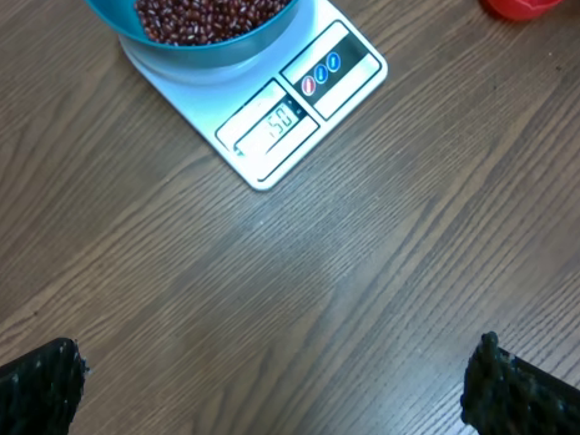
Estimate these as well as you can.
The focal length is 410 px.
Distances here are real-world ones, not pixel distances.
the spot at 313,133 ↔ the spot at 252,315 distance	6.1 in.
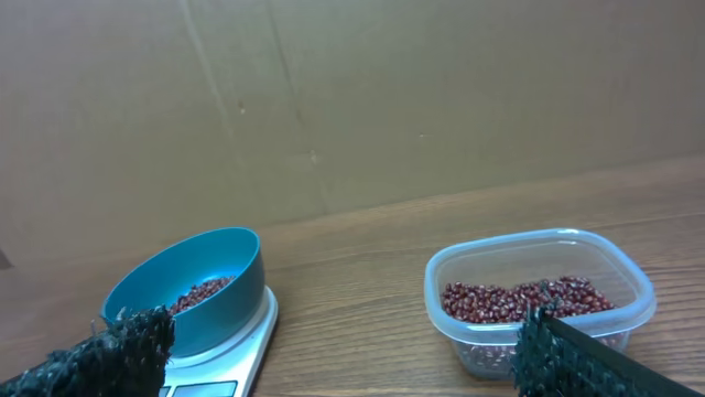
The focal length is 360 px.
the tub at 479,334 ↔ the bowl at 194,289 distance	13.6 in.
